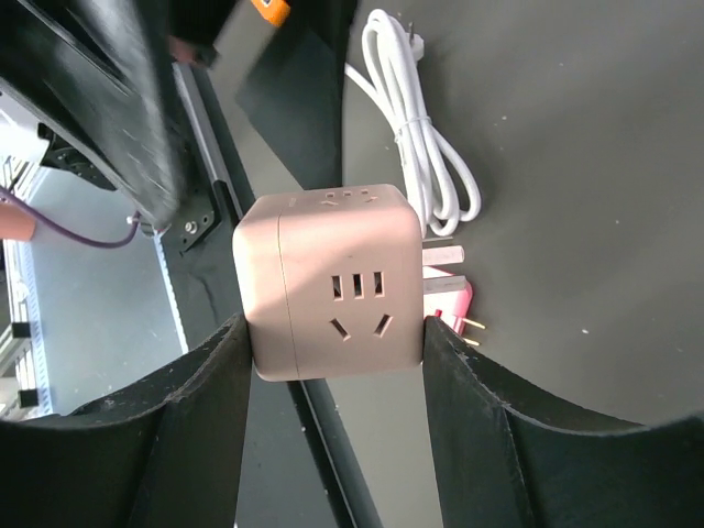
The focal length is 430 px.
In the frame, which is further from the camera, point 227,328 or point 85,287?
point 85,287

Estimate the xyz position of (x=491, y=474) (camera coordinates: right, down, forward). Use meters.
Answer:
(0.024, 0.036, 0.075)

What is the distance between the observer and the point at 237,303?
43.1cm

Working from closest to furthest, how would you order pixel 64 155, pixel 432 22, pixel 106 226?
pixel 432 22, pixel 64 155, pixel 106 226

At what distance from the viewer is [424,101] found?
30.1 centimetres

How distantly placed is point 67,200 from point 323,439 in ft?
1.989

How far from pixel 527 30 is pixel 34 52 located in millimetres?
286

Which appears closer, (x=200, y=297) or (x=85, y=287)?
(x=200, y=297)

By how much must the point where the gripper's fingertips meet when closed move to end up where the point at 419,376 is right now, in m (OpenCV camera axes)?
(0.053, 0.059, 0.163)

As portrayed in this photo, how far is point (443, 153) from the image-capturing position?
296mm

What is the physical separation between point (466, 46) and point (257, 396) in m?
0.342

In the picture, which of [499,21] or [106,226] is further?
[106,226]

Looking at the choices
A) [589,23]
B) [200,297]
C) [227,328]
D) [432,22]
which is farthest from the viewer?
[200,297]

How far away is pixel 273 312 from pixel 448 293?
18.1cm

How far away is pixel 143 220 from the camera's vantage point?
0.543 meters

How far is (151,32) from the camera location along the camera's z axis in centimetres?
10.1

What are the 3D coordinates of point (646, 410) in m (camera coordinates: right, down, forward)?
(0.160, 0.078, 0.231)

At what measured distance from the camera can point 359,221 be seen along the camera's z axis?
0.126 meters

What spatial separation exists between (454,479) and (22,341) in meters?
0.851

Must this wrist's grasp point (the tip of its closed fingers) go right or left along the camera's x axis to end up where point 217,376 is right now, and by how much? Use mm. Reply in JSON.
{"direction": "left", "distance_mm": 26}

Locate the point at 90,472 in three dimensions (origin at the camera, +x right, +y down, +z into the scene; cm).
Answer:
(-3.1, 2.4, 5.1)

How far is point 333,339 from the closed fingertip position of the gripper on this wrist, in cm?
1.7

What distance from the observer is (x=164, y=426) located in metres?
0.069

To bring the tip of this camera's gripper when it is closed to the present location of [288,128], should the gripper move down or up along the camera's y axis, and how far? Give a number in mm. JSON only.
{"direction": "up", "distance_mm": 84}

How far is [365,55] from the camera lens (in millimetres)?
330

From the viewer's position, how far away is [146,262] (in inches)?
21.18

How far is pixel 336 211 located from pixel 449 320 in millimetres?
178
